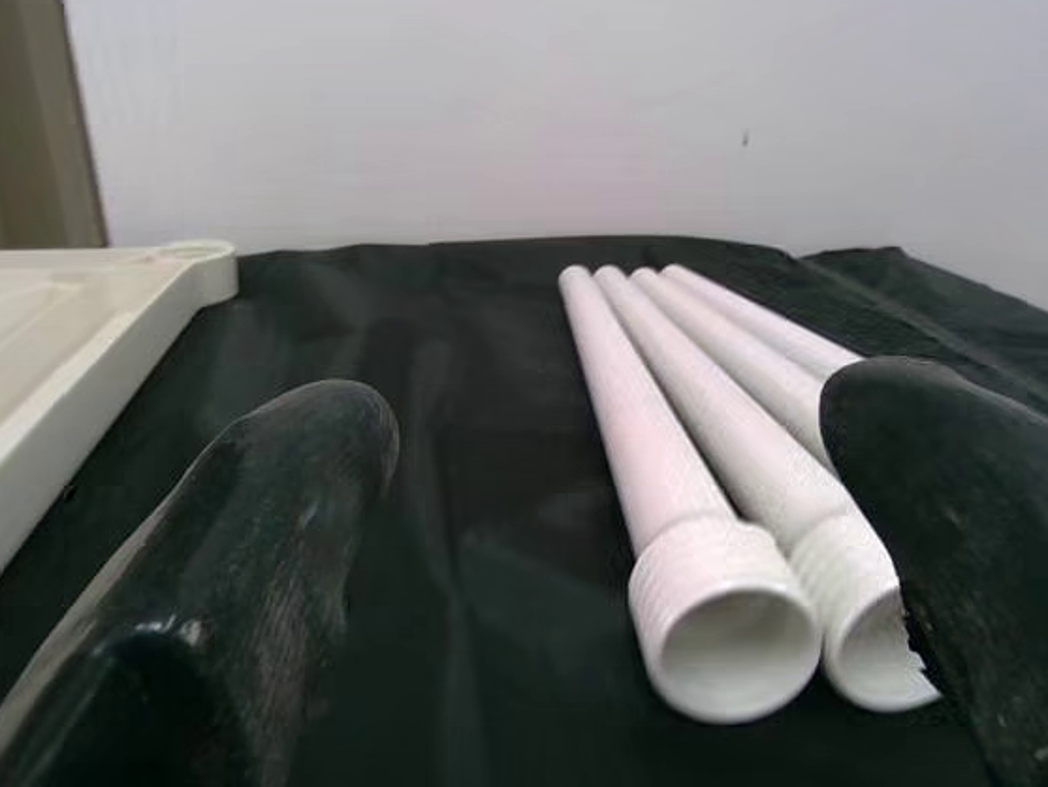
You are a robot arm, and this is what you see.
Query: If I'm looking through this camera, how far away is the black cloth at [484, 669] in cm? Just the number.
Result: 21.7
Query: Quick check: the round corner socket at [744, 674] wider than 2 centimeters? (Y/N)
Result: Y.
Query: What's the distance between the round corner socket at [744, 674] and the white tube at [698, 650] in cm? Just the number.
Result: 1.3
